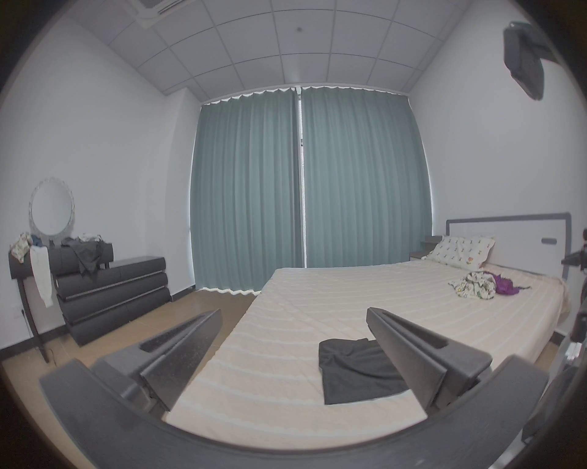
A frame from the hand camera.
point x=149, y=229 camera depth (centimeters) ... 147
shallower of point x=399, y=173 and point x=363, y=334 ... point x=363, y=334
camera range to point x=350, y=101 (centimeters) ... 177
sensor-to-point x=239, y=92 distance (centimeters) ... 184
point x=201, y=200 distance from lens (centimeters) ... 196
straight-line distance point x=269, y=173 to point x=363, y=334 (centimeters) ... 187
